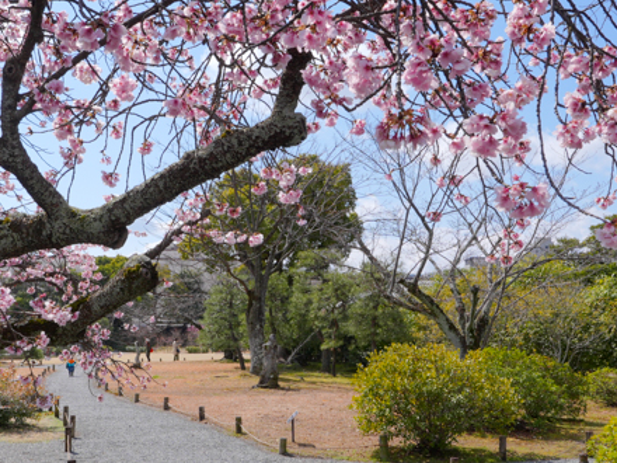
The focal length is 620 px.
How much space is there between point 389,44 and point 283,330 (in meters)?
24.6

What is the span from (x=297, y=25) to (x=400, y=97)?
1030mm

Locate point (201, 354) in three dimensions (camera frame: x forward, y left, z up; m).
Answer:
(43.25, 7.67, -8.74)

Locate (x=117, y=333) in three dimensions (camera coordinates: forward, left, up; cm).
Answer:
(4139, 1317, -698)

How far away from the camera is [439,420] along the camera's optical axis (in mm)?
10593

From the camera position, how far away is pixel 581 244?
79.3 feet

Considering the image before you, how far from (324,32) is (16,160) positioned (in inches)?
70.9

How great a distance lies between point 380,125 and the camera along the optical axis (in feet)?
10.1

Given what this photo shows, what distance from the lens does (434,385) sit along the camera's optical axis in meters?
10.6

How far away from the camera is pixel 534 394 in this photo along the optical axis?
44.1 ft

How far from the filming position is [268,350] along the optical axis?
23070 millimetres

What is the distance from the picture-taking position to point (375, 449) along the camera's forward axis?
37.3ft

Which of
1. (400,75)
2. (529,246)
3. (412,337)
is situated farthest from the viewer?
(412,337)

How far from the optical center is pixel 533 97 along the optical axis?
3509 millimetres

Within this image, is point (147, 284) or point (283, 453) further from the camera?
point (283, 453)

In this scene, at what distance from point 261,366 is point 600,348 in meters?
12.4

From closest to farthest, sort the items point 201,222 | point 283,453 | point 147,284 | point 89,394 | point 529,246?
point 147,284 < point 201,222 < point 283,453 < point 529,246 < point 89,394

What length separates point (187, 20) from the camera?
4419 millimetres

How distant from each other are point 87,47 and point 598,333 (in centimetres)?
1892

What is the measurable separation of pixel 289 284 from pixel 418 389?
18.4m

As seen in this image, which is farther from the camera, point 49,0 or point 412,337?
point 412,337

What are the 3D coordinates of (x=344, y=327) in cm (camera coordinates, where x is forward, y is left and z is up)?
(2590, -144, -402)

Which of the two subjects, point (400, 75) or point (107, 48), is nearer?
point (400, 75)
